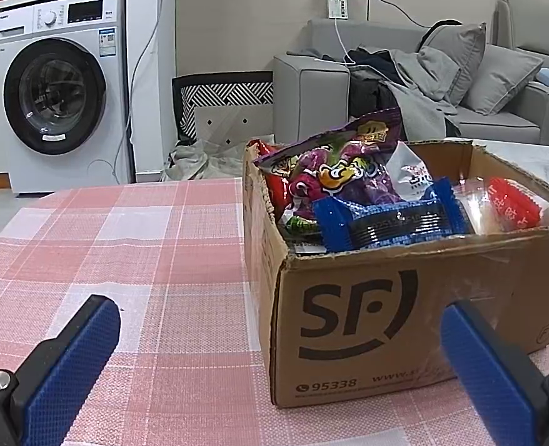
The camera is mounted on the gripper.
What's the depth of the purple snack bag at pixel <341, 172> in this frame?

approx. 26.7 cm

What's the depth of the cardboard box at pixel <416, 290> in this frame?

approx. 21.9 cm

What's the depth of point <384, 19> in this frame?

approx. 257.7 cm

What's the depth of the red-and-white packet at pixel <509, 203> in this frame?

approx. 27.3 cm

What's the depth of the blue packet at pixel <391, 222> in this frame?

approx. 23.4 cm

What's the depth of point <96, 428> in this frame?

approx. 23.7 cm

